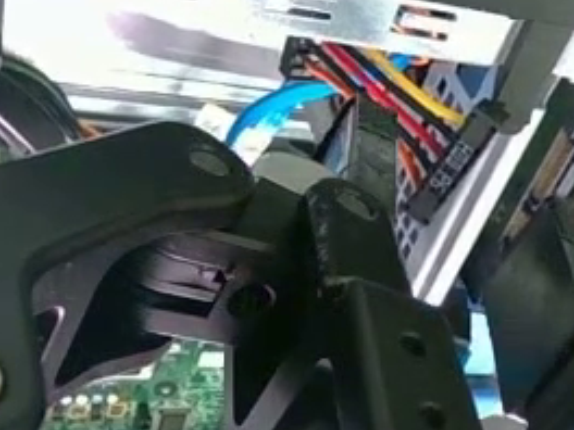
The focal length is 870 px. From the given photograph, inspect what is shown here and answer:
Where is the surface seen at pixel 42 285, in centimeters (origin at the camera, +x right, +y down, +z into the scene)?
(-2.4, 0.7, 8.9)

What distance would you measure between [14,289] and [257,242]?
39 mm

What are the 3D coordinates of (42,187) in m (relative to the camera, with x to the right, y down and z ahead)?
(-0.026, -0.003, 0.097)

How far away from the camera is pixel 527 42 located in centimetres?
15.6

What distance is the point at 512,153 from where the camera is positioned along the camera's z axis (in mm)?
207

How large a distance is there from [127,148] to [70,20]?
0.772 ft

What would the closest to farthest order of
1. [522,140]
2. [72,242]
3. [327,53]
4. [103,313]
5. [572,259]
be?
[72,242], [103,313], [572,259], [327,53], [522,140]

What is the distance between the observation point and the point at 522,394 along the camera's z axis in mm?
131

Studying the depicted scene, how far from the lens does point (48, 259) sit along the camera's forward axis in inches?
3.50

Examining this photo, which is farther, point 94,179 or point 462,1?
point 462,1

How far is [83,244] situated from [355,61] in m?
0.097

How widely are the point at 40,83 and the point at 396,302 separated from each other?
0.195m

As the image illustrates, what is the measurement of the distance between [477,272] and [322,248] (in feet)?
0.438

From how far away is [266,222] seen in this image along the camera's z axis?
120mm

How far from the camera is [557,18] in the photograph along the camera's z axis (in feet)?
0.495

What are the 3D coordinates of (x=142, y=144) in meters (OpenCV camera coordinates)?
(-0.018, -0.009, 0.111)

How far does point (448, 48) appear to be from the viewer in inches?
6.12

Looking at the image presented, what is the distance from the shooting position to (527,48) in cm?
15.7

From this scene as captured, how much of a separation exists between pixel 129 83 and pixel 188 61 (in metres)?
0.025

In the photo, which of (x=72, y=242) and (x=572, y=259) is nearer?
(x=72, y=242)

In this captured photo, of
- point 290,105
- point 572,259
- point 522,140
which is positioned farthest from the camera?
point 290,105

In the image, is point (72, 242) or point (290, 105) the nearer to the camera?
point (72, 242)

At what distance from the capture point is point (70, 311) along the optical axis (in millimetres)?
100
